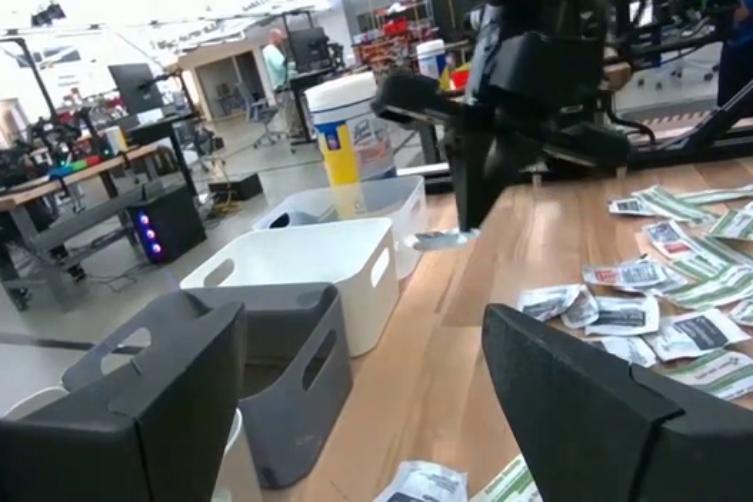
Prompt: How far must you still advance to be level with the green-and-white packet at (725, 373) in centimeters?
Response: 15.2 cm

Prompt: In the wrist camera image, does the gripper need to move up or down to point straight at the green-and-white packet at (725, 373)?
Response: Down

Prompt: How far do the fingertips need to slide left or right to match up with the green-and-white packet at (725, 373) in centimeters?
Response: 24.0 cm to the right

